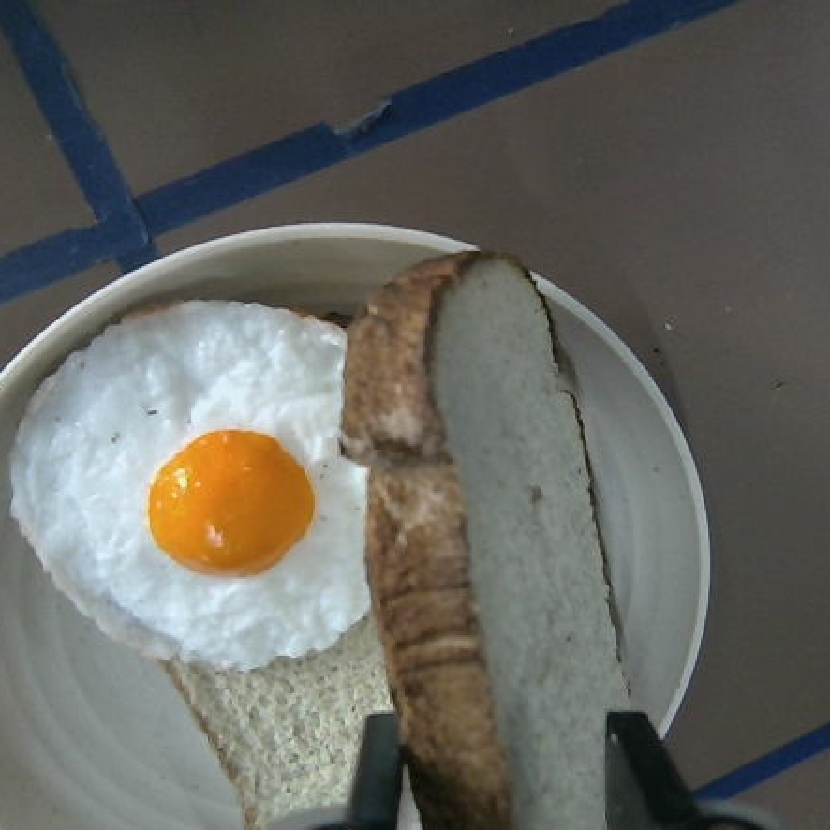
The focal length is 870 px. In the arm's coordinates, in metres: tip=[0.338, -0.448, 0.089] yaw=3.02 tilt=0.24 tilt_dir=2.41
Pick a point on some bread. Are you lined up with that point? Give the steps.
Bread: at (486, 563)
Where the gripper would land: (508, 769)
Offset right in the picture ≈ -0.006 m
Offset up in the picture ≈ 0.045 m
Picture right, in the arm's axes = (cos(yaw), sin(yaw)) = (cos(3.02), sin(3.02)) = (-0.993, 0.121)
Picture up, in the arm's axes = (-sin(yaw), cos(yaw)) = (-0.121, -0.993)
Move = offset right × picture right + offset up × picture up = -0.006 × (-0.993, 0.121) + 0.045 × (-0.121, -0.993) = (0.001, -0.045) m
Target = tip + move = (0.338, -0.448) + (0.001, -0.045) = (0.339, -0.493) m
Distance to move = √(0.001² + (-0.045)²) = 0.045 m
Lined up (within 0.02 m)? 0.045 ≥ 0.02, so no
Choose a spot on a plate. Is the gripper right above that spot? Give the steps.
Plate: at (74, 750)
Where the gripper would land: (508, 769)
Offset right in the picture ≈ -0.094 m
Offset up in the picture ≈ -0.035 m (as if seen from straight overhead; perspective puts the point's pixel above the landing spot)
Picture right, in the arm's axes = (cos(yaw), sin(yaw)) = (cos(3.02), sin(3.02)) = (-0.993, 0.121)
Picture up, in the arm's axes = (-sin(yaw), cos(yaw)) = (-0.121, -0.993)
Move = offset right × picture right + offset up × picture up = -0.094 × (-0.993, 0.121) + (-0.035) × (-0.121, -0.993) = (0.098, 0.023) m
Target = tip + move = (0.338, -0.448) + (0.098, 0.023) = (0.436, -0.425) m
Distance to move = √(0.098² + 0.023²) = 0.101 m
Lined up (within 0.02 m)? 0.101 ≥ 0.02, so no
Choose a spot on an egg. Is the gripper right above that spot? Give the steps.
Egg: at (190, 501)
Where the gripper would land: (508, 769)
Offset right in the picture ≈ -0.057 m
Offset up in the picture ≈ 0.039 m
Picture right, in the arm's axes = (cos(yaw), sin(yaw)) = (cos(3.02), sin(3.02)) = (-0.993, 0.121)
Picture up, in the arm's axes = (-sin(yaw), cos(yaw)) = (-0.121, -0.993)
Move = offset right × picture right + offset up × picture up = -0.057 × (-0.993, 0.121) + 0.039 × (-0.121, -0.993) = (0.052, -0.046) m
Target = tip + move = (0.338, -0.448) + (0.052, -0.046) = (0.390, -0.494) m
Distance to move = √(0.052² + (-0.046)²) = 0.069 m
Lined up (within 0.02 m)? 0.069 ≥ 0.02, so no
